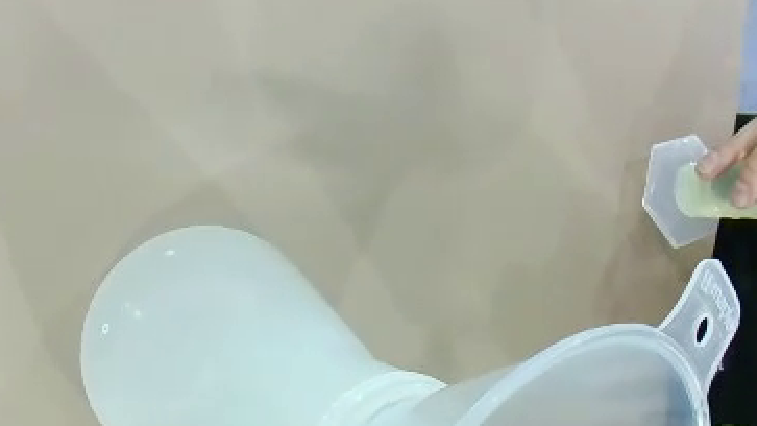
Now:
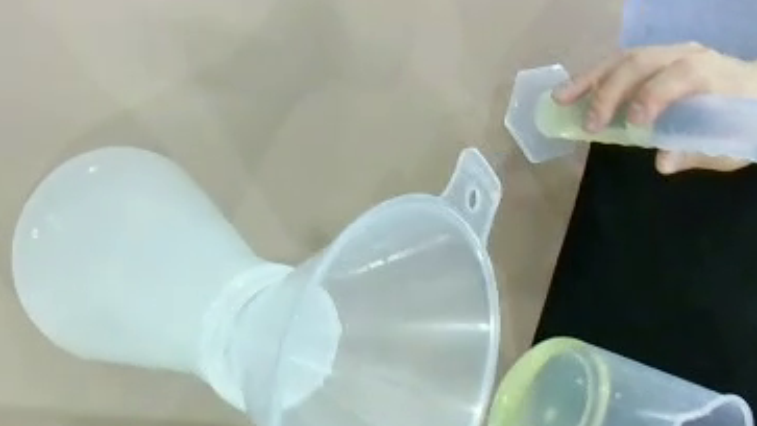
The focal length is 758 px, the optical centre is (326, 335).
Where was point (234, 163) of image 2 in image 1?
[336, 243]
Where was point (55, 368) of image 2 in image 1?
out of view
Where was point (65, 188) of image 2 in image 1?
[139, 276]
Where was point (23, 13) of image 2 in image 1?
[84, 73]
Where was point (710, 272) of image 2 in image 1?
out of view
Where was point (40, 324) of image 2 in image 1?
out of view
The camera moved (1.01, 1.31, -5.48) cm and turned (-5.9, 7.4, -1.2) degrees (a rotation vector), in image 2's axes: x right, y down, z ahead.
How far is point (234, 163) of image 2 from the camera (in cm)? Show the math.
Same point in image 1: (336, 243)
Lens distortion: small
Corrected for the turn = (336, 243) rotated by (5.9, -7.4, 1.2) degrees = (240, 161)
Shift in x = 240 - 234 = 6 px, too small to triangulate
Estimated depth: about 39.6 cm
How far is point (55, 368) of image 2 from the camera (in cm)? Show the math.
Same point in image 1: out of view, so can't triangulate
Estimated depth: about 37.0 cm
